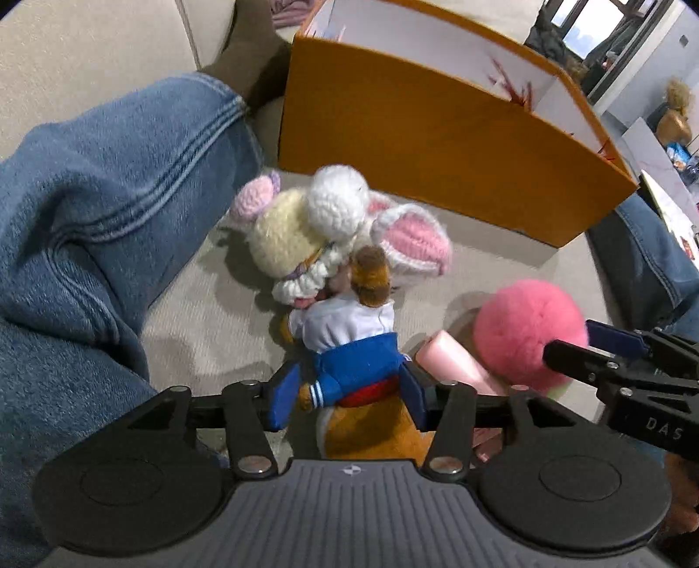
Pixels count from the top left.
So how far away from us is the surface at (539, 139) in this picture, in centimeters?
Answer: Roughly 18.1 cm.
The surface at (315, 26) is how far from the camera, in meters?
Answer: Roughly 0.183 m.
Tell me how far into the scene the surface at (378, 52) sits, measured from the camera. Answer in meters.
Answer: Roughly 0.147 m.
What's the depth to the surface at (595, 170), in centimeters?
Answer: Roughly 19.0 cm.
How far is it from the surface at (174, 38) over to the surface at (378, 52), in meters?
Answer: Roughly 0.257 m.
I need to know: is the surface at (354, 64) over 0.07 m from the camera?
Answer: Yes.
